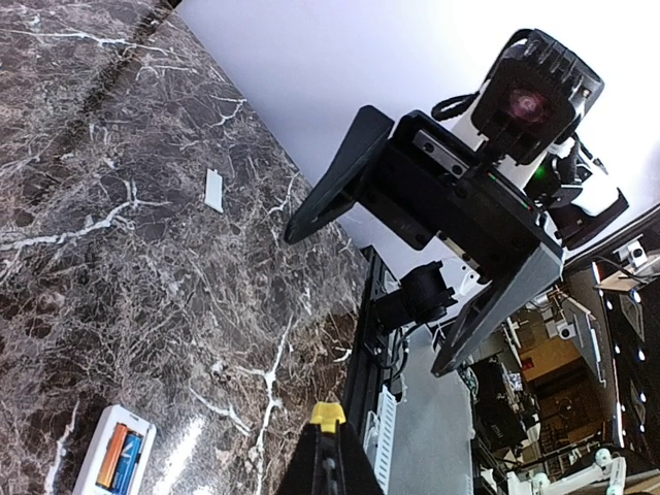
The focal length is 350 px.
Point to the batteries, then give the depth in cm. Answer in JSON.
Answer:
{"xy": [119, 461], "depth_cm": 16.5}

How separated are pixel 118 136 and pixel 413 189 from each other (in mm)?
300

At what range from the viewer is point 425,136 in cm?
18.4

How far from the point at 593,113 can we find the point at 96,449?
893 millimetres

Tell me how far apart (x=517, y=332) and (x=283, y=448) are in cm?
407.1

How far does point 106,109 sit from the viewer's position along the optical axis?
1.029 feet

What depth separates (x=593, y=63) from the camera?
0.50 meters

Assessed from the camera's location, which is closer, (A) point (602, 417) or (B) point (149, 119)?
(B) point (149, 119)

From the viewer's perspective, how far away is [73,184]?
0.25m

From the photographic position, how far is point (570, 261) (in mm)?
687

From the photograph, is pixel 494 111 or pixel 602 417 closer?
pixel 494 111

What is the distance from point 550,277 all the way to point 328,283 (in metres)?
0.41

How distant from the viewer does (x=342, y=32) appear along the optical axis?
600mm

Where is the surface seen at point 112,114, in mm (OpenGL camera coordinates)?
(-225, 145, -318)

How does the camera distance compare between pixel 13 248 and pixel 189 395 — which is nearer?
pixel 13 248

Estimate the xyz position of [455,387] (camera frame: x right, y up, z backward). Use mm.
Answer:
(344, -355, -819)

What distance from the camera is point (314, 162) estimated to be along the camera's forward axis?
732 mm

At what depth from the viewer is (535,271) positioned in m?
0.15
